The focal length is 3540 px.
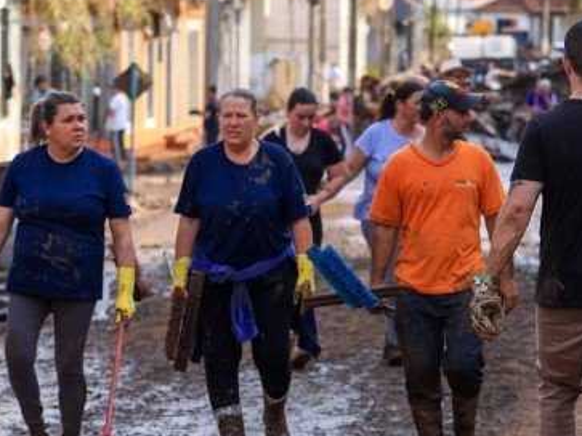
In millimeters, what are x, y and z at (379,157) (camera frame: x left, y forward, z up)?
(-523, 21004, 357)

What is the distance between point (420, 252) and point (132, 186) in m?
37.9

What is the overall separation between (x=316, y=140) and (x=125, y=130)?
41.8 metres

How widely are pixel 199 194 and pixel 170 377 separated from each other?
18.9 ft

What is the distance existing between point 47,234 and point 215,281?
2.63 ft

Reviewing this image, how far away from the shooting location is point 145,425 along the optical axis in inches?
729

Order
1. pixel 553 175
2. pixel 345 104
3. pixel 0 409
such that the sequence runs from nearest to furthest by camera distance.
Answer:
pixel 553 175 < pixel 0 409 < pixel 345 104

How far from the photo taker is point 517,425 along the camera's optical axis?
59.9 ft

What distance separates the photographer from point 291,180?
16.0m

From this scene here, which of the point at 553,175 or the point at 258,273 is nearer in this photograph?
the point at 553,175

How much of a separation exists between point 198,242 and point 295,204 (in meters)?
0.47

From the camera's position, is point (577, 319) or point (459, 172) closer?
point (577, 319)

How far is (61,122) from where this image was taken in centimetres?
1559

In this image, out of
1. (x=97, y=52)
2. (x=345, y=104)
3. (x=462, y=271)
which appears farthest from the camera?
(x=345, y=104)

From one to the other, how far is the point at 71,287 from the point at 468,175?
6.00 feet

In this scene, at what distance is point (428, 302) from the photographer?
50.2 ft

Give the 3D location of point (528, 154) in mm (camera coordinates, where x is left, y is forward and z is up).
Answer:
(-827, 12329, 221)

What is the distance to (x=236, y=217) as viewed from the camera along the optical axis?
15.8 m

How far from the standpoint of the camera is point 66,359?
15.8m

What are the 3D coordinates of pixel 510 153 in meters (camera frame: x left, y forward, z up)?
(-4.62, 74.41, 1.37)

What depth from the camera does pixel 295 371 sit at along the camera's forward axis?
71.8 feet

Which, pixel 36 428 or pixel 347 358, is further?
pixel 347 358

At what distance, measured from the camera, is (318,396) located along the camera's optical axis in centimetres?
2005
